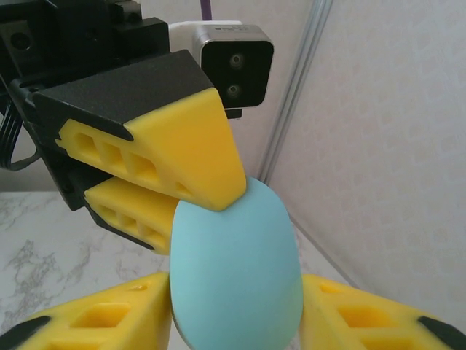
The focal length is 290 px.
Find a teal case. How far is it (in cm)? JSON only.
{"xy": [237, 284], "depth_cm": 8.2}
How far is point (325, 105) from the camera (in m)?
0.731
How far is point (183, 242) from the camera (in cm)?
8.7
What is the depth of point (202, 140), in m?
0.090
